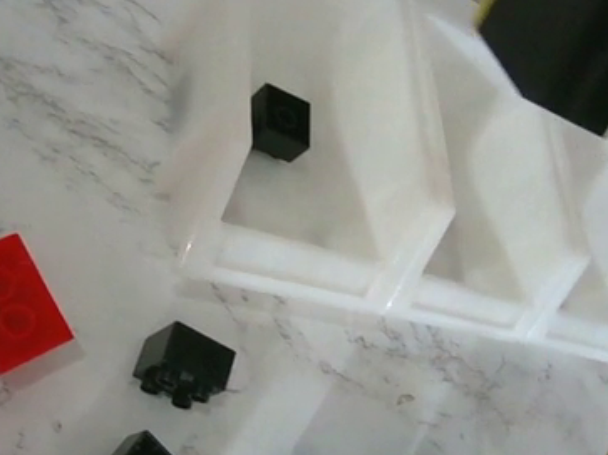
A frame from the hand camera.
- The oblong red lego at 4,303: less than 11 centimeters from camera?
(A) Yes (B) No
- (B) No
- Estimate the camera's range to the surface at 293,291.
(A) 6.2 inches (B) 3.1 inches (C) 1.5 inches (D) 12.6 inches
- (D) 12.6 inches
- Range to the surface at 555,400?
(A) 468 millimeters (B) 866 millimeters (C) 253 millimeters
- (A) 468 millimeters
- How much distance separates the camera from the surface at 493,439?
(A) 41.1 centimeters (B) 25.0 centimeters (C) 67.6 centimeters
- (A) 41.1 centimeters
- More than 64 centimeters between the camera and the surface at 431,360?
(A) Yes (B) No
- (B) No
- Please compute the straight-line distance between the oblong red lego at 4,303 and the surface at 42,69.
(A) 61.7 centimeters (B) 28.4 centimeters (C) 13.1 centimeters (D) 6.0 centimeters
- (C) 13.1 centimeters
